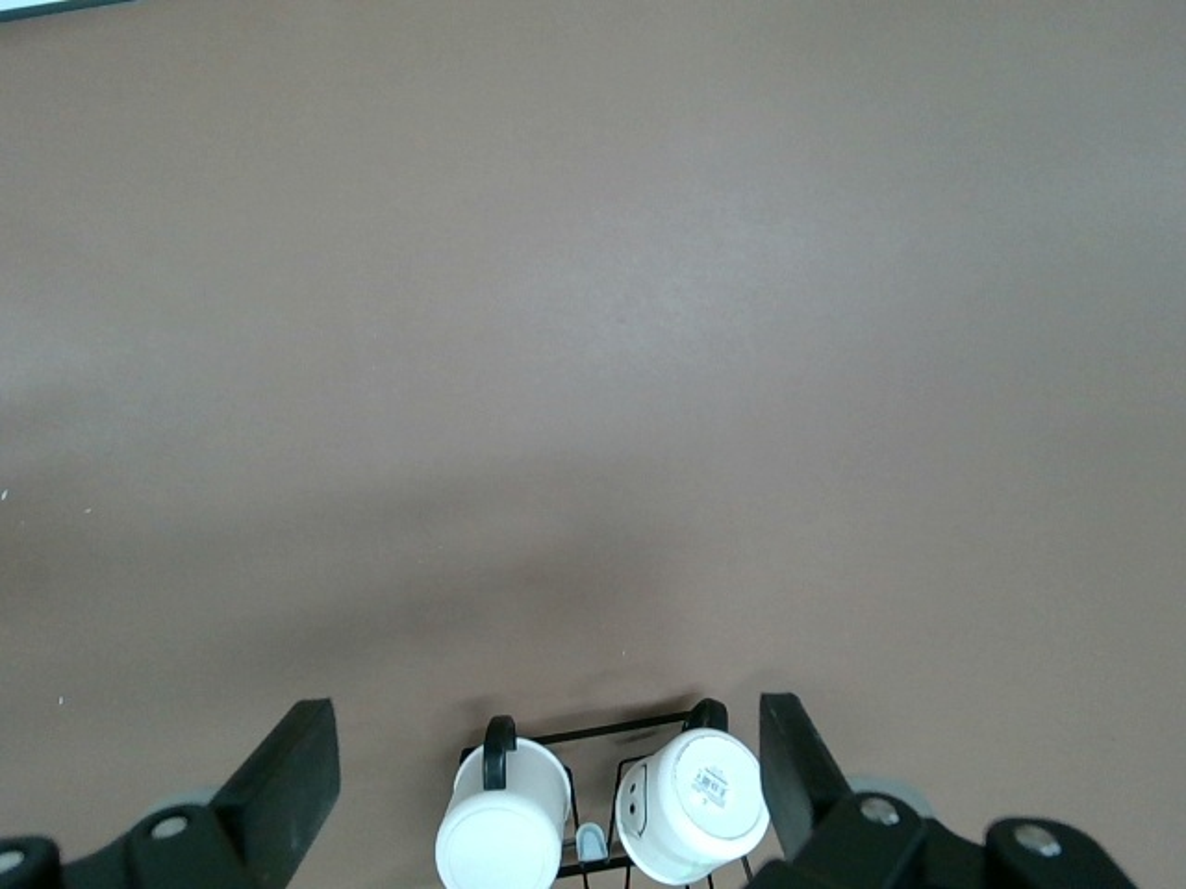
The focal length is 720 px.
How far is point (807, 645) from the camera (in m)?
0.636
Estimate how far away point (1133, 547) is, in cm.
62.8
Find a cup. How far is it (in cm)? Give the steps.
Pixel: (501, 838)
Edges: (453, 798), (566, 818)
Size in pixels = sqrt((566 - 453)**2 + (818 - 798)**2) = 115 px
Real size ~ 8.5 cm
Distance = focal length * real size / size in pixels = 720 * 8.5 / 115 = 53.2 cm
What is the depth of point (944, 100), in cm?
58.1
